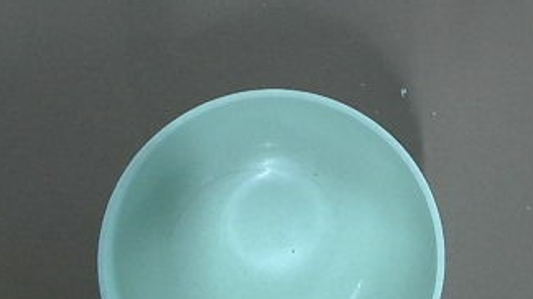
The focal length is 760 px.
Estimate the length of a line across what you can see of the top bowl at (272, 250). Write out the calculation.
True size ≈ 13.4 cm
Edge pixels: (99, 261), (443, 261)
Apparent size = 443 - 99 = 344 px
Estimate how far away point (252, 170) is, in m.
0.35
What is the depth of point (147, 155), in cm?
29.4
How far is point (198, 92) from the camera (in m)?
0.35
